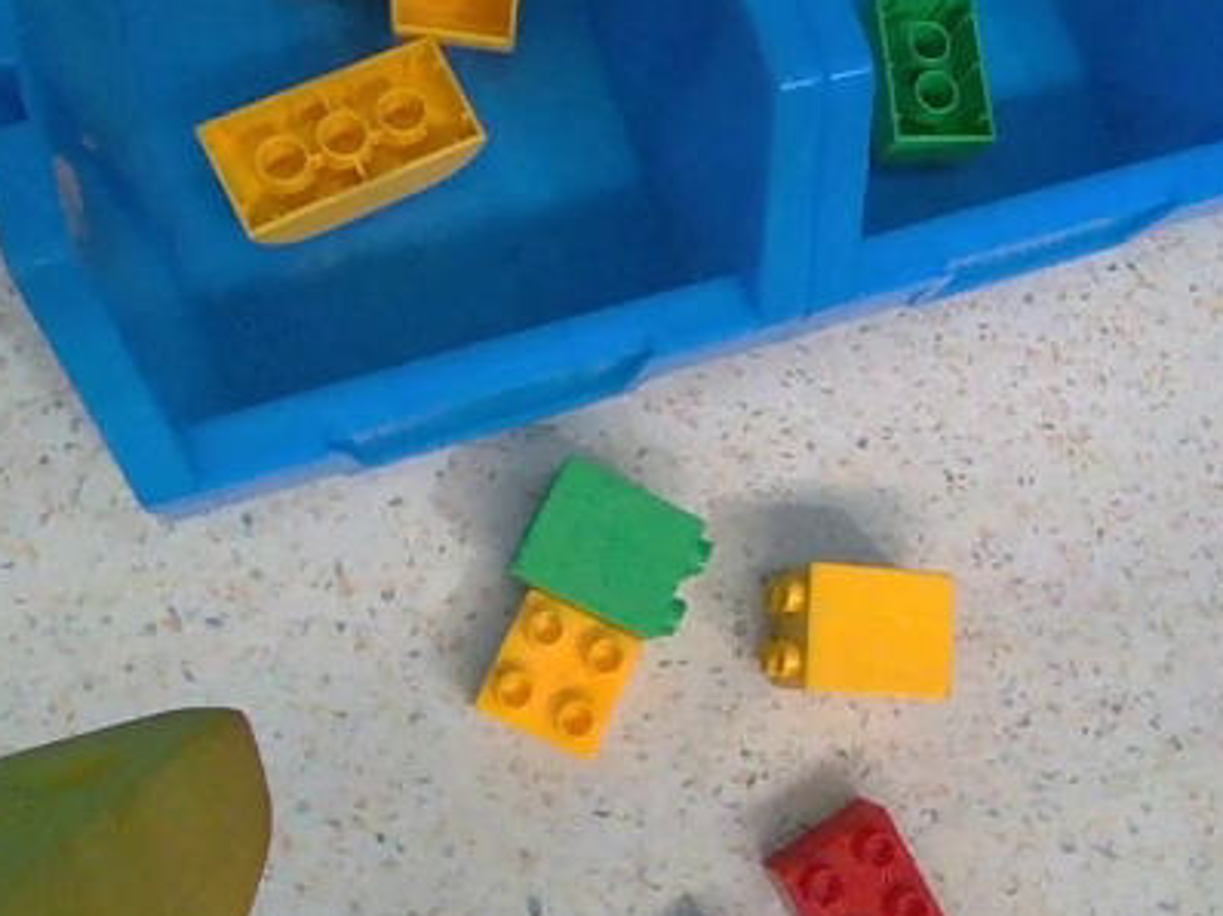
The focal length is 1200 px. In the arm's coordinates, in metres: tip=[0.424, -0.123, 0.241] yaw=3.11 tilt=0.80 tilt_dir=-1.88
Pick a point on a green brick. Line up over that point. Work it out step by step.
Green brick: at (613, 542)
Spot straight below the gripper: (536, 719)
Offset right in the picture ~ 0.016 m
Offset up in the picture ~ 0.042 m
Picture right, in the arm's axes = (cos(yaw), sin(yaw)) = (cos(3.11), sin(3.11)) = (-1.000, 0.032)
Picture up, in the arm's axes = (-sin(yaw), cos(yaw)) = (-0.032, -1.000)
Move = offset right * picture right + offset up * picture up = 0.016 * (-1.000, 0.032) + 0.042 * (-0.032, -1.000) = (-0.017, -0.041) m
Goal = tip + move = (0.424, -0.123) + (-0.017, -0.041) = (0.407, -0.164) m
Distance to move = sqrt((-0.017)**2 + (-0.041)**2) = 0.044 m
Lined up to begin with (within 0.02 m)? 0.044 >= 0.02, so no
